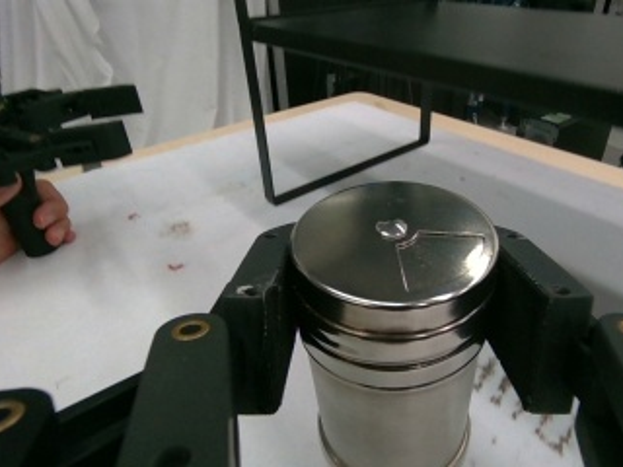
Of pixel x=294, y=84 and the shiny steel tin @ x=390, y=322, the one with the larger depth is pixel x=294, y=84.
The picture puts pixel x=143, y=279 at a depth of 309 mm.
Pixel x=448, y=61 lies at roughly 189 mm from the camera.
